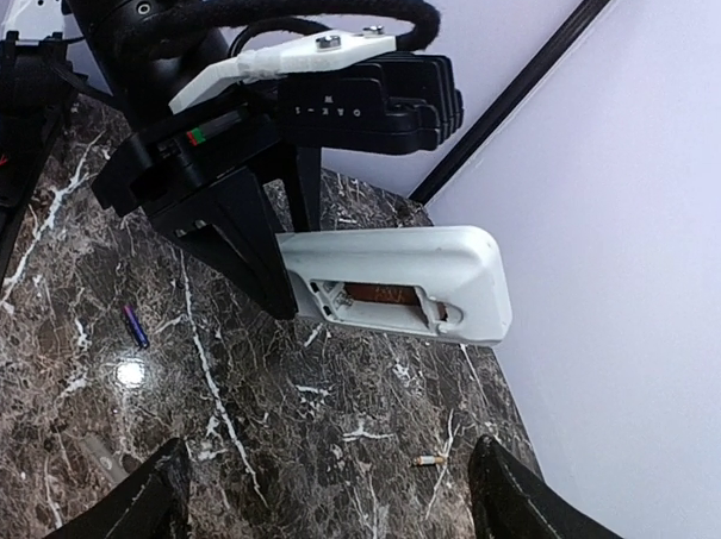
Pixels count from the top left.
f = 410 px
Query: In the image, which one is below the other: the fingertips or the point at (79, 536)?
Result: the point at (79, 536)
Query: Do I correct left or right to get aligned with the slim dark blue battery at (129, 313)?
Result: left
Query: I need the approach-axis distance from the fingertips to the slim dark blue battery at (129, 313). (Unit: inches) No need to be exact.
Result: 9 inches
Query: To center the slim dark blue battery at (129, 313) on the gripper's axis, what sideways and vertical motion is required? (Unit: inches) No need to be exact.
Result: left: 7 inches and down: 4 inches
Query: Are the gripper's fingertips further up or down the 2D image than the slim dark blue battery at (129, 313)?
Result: down
